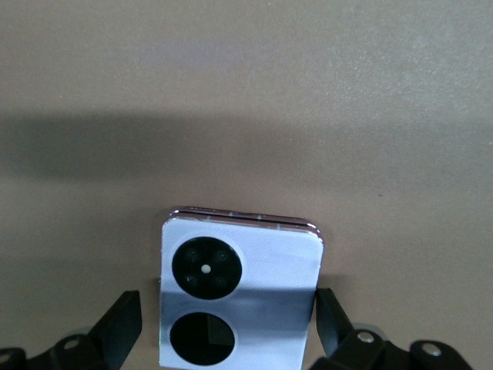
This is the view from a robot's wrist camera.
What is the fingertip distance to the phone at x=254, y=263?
1.6 inches from the fingertips.
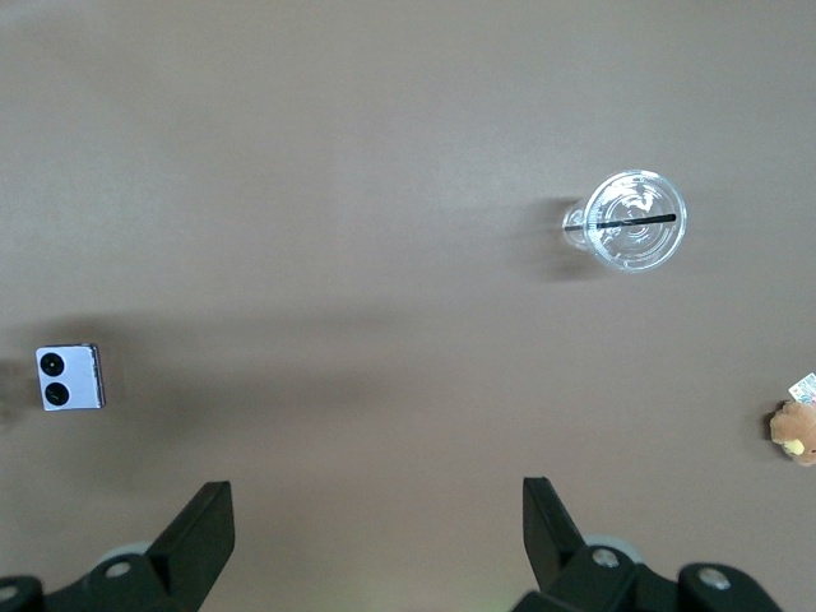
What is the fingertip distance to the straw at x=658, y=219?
15.3 inches from the fingertips.
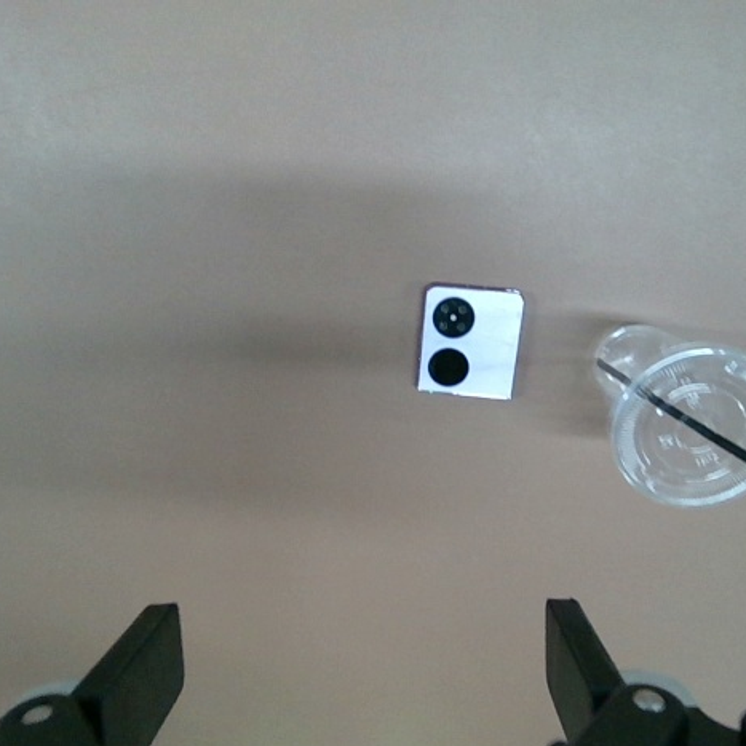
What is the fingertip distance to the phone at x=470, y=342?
13.4 inches from the fingertips.
